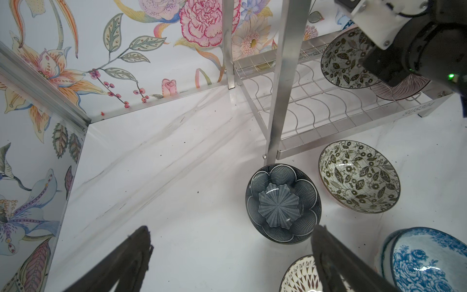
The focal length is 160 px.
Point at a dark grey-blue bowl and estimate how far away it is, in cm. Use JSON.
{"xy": [282, 202], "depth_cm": 29.6}
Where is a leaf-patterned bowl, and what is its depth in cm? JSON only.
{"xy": [359, 175], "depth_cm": 30.6}
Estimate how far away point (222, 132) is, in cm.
40.8
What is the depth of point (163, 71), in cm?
47.3
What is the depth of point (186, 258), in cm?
28.0
